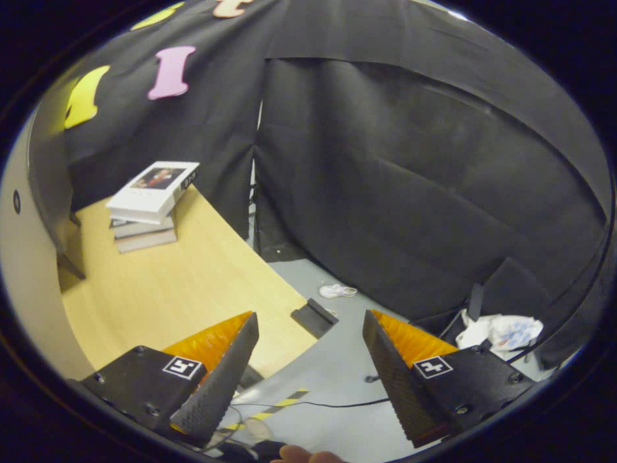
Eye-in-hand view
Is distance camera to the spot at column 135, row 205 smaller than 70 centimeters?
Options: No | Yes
Yes
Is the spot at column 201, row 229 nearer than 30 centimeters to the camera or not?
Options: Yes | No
No
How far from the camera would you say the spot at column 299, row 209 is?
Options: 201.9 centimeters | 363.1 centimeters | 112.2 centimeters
112.2 centimeters
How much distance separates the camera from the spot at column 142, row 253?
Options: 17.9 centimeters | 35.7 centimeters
35.7 centimeters
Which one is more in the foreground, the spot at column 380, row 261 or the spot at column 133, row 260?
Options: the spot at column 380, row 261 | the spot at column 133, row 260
the spot at column 133, row 260
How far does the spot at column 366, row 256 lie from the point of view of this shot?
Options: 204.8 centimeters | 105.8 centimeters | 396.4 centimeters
105.8 centimeters
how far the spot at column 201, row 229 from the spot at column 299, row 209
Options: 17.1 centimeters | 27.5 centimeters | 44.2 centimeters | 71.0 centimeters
71.0 centimeters
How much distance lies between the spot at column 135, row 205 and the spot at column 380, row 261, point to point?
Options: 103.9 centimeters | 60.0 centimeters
103.9 centimeters
